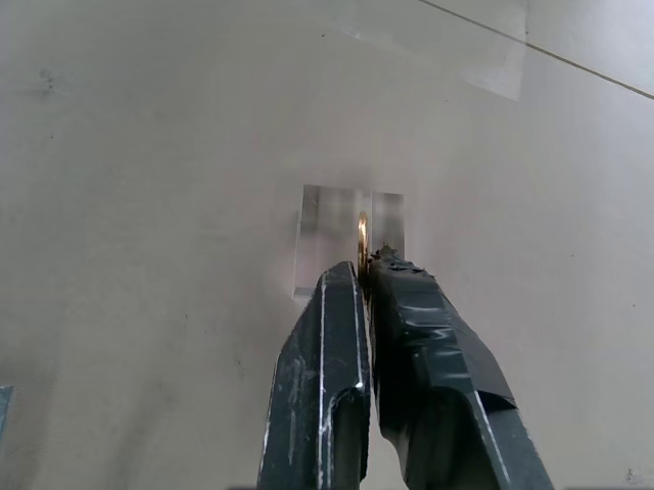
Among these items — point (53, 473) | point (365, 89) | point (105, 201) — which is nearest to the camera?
point (53, 473)

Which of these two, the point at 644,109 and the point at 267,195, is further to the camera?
the point at 644,109

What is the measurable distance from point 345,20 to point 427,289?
0.495 feet

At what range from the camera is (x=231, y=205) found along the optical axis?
13.9 cm

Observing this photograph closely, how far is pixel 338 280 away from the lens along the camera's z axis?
3.20 inches

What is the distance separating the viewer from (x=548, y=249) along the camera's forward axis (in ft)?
0.51

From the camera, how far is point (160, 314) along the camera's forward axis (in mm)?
123

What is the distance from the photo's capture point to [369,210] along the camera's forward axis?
140 millimetres

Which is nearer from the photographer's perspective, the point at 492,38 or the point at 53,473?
the point at 53,473

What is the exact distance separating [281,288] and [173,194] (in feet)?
0.16

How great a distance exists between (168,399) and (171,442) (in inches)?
0.46

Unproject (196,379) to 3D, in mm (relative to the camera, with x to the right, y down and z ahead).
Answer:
(-37, 41, 118)

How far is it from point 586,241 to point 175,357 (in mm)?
159

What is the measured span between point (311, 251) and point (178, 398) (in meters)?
0.06

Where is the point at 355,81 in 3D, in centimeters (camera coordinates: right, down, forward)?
(1.4, -6.7, 16.8)

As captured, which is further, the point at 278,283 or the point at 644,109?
the point at 644,109

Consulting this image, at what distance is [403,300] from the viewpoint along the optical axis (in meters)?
0.07

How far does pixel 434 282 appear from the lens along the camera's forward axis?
0.256 ft

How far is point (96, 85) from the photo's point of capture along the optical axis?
0.15 metres

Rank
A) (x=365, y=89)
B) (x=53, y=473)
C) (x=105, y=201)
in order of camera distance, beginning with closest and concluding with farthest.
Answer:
(x=53, y=473) < (x=105, y=201) < (x=365, y=89)

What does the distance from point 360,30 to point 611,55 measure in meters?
0.13

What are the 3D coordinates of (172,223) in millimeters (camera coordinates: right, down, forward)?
(-50, -6, 134)

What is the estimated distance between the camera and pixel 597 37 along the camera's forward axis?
0.668 feet
